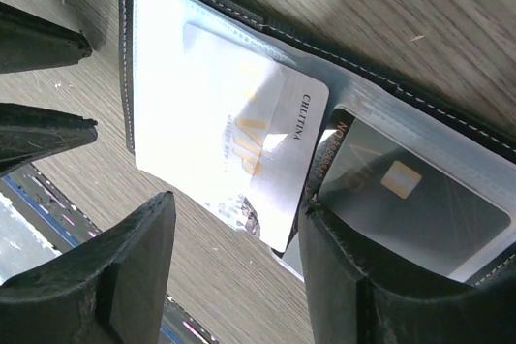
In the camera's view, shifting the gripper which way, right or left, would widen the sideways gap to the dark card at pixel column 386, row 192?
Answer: left
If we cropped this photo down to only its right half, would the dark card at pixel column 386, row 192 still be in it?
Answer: yes
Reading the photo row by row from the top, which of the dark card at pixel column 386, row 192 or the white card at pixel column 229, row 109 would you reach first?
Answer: the white card
